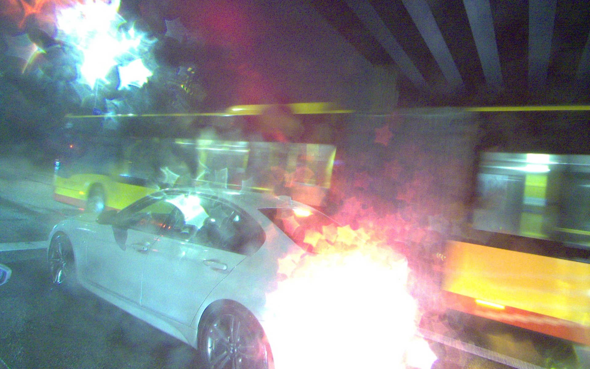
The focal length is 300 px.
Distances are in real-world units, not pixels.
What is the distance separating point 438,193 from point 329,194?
2.65 metres

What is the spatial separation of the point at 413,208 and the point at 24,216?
9008 mm

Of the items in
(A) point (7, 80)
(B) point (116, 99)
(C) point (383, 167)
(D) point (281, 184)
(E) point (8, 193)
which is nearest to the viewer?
(C) point (383, 167)

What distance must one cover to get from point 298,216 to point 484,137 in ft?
8.68

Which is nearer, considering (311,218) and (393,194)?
(311,218)

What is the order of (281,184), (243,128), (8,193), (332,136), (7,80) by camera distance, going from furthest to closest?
1. (7,80)
2. (8,193)
3. (281,184)
4. (243,128)
5. (332,136)

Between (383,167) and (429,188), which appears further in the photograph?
(383,167)

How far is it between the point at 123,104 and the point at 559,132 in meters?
28.7

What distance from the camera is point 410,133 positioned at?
13.9ft

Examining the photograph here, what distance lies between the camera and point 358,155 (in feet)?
15.1

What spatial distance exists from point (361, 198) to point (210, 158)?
4214 mm

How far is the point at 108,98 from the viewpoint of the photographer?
975 inches

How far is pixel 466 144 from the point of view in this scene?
3948mm

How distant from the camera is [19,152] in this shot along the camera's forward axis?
4244 centimetres

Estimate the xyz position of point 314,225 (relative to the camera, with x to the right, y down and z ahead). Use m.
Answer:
(0.18, 0.30, 2.91)

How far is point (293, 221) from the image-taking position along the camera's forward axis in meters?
2.72

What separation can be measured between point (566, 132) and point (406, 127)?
5.71ft

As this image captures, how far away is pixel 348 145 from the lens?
4.62 metres

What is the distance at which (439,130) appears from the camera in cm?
413

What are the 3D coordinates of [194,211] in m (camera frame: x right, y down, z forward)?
(-0.95, 0.17, 2.83)

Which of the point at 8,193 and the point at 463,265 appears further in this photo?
the point at 8,193

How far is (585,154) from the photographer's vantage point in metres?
3.35

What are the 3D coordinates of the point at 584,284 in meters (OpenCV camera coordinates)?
(3.11, 0.96, 3.27)
